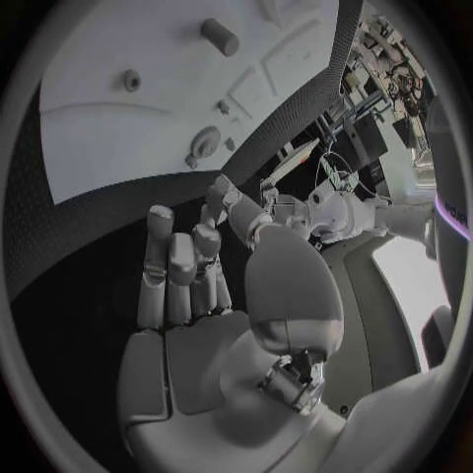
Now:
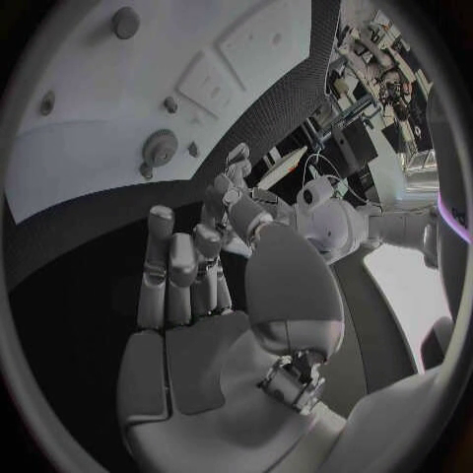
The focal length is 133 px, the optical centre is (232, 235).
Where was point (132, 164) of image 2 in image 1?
[181, 154]
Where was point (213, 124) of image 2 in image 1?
[247, 123]
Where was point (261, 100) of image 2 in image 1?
[286, 102]
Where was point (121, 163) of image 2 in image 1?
[172, 152]
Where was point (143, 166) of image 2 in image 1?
[189, 156]
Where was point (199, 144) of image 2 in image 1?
[234, 139]
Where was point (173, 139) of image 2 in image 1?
[218, 135]
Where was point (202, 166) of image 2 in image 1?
[232, 158]
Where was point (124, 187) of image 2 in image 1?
[167, 175]
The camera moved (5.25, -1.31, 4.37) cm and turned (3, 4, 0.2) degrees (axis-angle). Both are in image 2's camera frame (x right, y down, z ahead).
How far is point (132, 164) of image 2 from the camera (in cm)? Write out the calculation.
Match in image 1: (181, 154)
Lens distortion: too large to triangulate
Estimated depth ≈ 16.5 cm
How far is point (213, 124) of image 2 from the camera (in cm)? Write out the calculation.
Match in image 1: (247, 123)
Lens distortion: too large to triangulate
Estimated depth ≈ 22.4 cm
